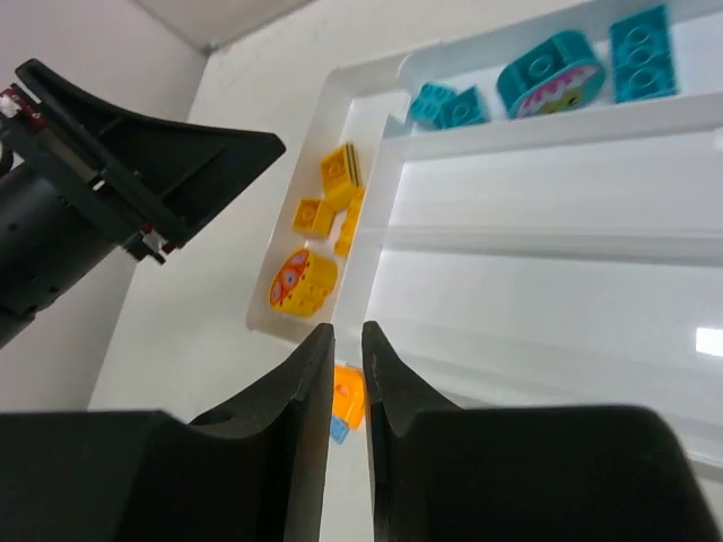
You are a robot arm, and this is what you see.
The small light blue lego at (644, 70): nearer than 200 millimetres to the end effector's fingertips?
No

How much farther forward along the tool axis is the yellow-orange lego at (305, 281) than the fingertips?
15.7 centimetres

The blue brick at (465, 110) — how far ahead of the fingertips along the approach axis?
23.3 centimetres

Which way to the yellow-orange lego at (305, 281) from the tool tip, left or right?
Left

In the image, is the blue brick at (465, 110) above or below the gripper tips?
Above

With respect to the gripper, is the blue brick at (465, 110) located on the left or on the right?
Right

